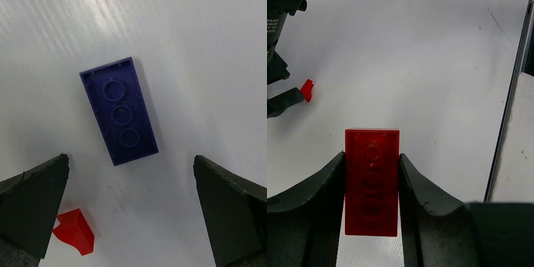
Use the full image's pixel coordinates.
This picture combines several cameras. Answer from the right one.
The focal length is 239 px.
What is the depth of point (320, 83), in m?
0.411
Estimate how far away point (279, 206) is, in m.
0.069
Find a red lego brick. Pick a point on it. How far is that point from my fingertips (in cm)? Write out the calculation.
Where the fingertips would meet: pixel (372, 157), depth: about 14.9 cm
Red lego brick: pixel (371, 182), depth: about 14.2 cm
Forward = object depth - fingertip depth = 14.2 - 14.9 = -0.7 cm
Right of the fingertips: about 0.0 cm
Down from the fingertips: about 1.4 cm
Total distance = sqrt(forward^2 + right^2 + down^2) = sqrt((-0.7)^2 + 0.0^2 + 1.4^2) = 1.6 cm
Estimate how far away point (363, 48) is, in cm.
44.1
